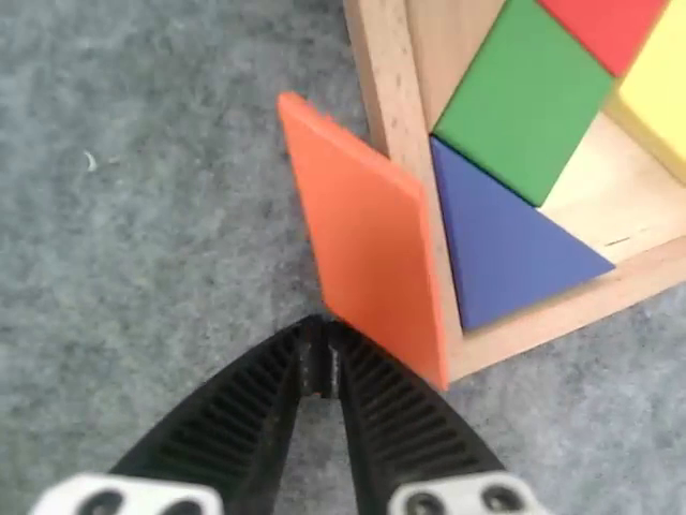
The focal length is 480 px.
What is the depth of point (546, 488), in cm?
16.5
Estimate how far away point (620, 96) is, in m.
0.123
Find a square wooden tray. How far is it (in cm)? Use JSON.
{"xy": [615, 197], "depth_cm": 13.9}
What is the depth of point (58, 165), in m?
0.090
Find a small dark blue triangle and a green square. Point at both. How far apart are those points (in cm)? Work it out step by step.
Small dark blue triangle: pixel (512, 258), depth ≈ 12.4 cm
Green square: pixel (520, 112), depth ≈ 11.3 cm
Difference in the image plane ≈ 3.4 cm
Depth difference = 12.4 − 11.3 = 1.1 cm
Straight-line distance = √(difference in the image plane² + depth difference²) = √(3.4² + 1.1²) = 3.6 cm
